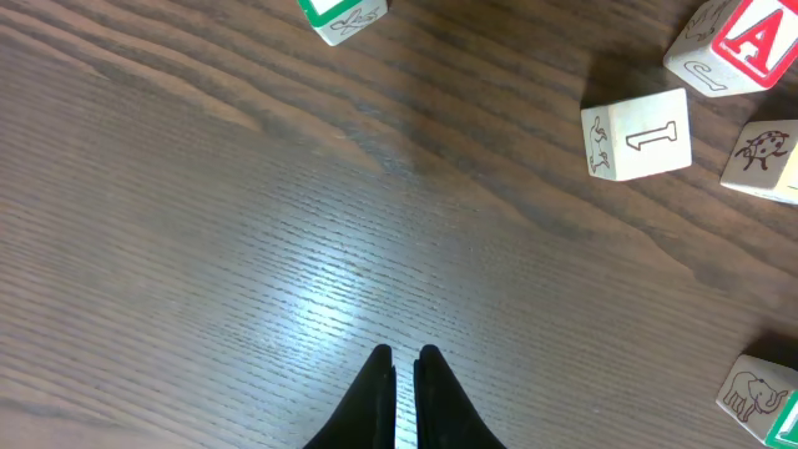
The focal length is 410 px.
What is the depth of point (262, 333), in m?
0.21
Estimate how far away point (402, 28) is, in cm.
17.7
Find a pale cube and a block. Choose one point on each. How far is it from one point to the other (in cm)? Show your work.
Pale cube: pixel (347, 23), depth ≈ 16.0 cm
Block: pixel (636, 130), depth ≈ 15.4 cm
Offset in the image plane ≈ 12.0 cm
Depth offset = 16.0 − 15.4 = 0.6 cm
Straight-line distance = √(offset in the image plane² + depth offset²) = √(12.0² + 0.6²) = 12.0 cm
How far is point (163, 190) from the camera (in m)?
0.20
